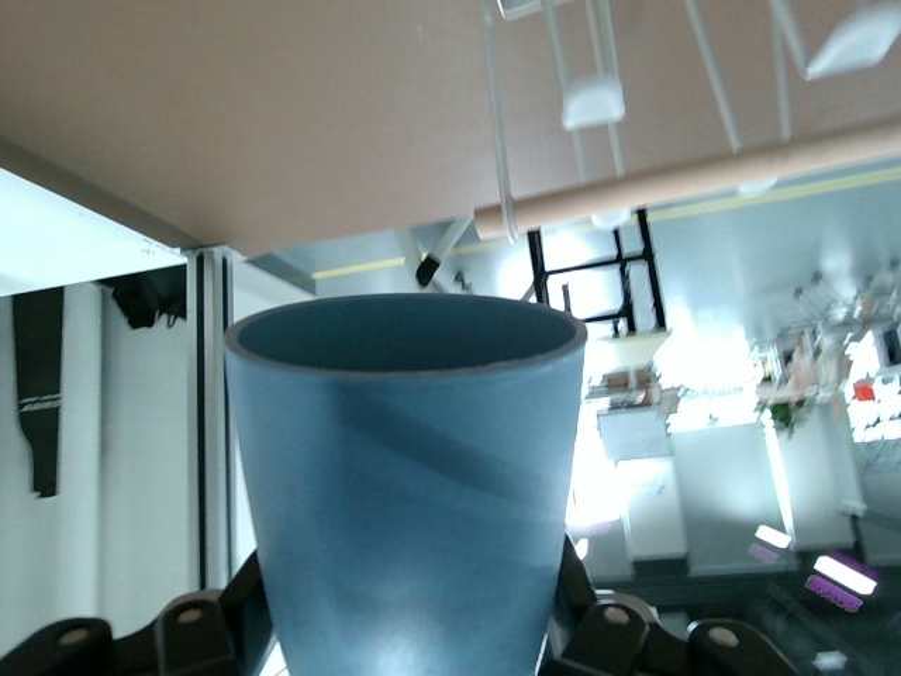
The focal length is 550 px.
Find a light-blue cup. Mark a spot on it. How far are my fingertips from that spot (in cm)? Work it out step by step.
Where the fingertips would meet: pixel (420, 550), depth ≈ 16.4 cm
Light-blue cup: pixel (408, 421), depth ≈ 9.0 cm
Ahead = object depth - fingertip depth = 9.0 - 16.4 = -7.4 cm
Right of the fingertips ≈ 0.3 cm
Down from the fingertips ≈ -4.9 cm
Total distance = √(ahead² + right² + down²) = √((-7.4)² + 0.3² + (-4.9)²) = 8.9 cm
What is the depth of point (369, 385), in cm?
8.8
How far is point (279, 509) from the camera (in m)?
0.102
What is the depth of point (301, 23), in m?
0.330
